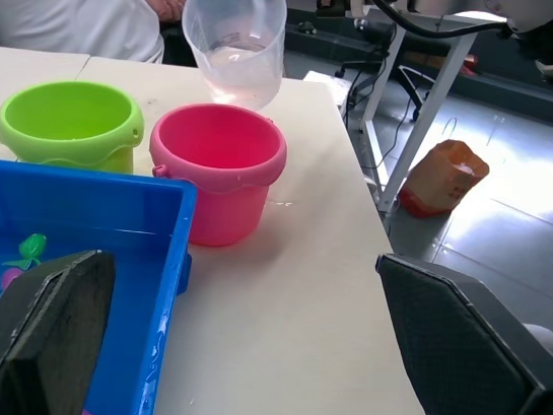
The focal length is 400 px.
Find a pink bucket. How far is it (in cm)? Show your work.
Pixel: (221, 147)
Edge pixels: (218, 105), (218, 246)
Size in pixels = 246 − 105 = 141 px
Real size ≈ 14.1 cm
Depth = focal length × real size ÷ size in pixels = 400 × 14.1 ÷ 141 = 40.0 cm
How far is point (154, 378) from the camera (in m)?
0.192
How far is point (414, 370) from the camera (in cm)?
8.4
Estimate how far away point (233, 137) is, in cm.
40.1
